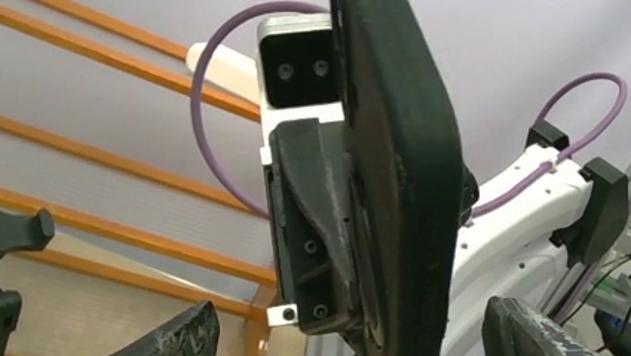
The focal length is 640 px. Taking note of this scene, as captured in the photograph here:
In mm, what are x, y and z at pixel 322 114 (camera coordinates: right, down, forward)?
(5, -33, 343)

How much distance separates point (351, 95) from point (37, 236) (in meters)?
0.410

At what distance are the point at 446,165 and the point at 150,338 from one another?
6.2 centimetres

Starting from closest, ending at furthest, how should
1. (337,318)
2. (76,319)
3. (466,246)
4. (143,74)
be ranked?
1. (337,318)
2. (466,246)
3. (143,74)
4. (76,319)

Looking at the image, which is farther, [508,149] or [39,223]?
[508,149]

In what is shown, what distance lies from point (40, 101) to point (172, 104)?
15.6 centimetres

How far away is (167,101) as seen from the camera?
79.5cm

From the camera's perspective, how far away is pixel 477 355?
0.898 m

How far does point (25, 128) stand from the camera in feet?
2.182

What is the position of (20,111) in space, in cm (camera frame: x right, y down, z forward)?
(-34.9, -7.8, 81.4)

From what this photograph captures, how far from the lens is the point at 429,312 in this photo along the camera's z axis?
135 millimetres

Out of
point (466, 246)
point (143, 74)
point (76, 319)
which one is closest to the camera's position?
point (466, 246)

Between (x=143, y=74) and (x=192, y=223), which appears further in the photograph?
(x=192, y=223)

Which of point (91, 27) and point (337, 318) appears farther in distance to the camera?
point (91, 27)

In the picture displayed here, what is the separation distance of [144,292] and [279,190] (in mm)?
504

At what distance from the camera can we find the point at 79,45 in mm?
543

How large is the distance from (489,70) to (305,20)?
475 millimetres

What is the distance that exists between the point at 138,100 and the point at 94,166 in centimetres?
14.7

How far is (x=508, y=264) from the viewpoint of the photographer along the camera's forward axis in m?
0.530

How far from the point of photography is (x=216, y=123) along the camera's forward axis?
2.644ft

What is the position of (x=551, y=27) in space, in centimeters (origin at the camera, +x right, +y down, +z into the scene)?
(27.6, -17.6, 72.4)

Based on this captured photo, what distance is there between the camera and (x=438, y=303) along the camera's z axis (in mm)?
133

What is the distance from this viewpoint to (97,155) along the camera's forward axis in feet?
2.230
